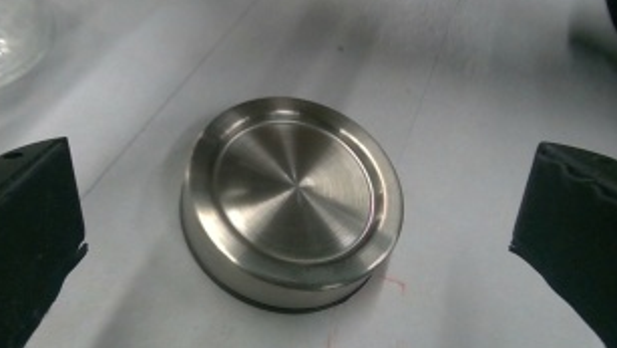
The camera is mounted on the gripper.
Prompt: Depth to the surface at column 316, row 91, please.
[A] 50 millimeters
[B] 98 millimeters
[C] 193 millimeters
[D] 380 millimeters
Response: C

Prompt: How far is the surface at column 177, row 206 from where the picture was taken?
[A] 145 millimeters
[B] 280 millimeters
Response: A

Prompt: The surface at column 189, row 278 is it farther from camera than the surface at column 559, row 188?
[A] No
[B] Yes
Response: B

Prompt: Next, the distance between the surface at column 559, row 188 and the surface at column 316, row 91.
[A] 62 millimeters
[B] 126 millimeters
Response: B

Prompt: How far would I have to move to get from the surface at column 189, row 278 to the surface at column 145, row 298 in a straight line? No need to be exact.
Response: 14 millimeters.

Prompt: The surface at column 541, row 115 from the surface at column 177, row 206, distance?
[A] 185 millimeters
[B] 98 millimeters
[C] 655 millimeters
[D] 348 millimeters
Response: A

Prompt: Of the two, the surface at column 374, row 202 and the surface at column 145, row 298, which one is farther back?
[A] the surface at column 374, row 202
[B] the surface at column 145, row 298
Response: A

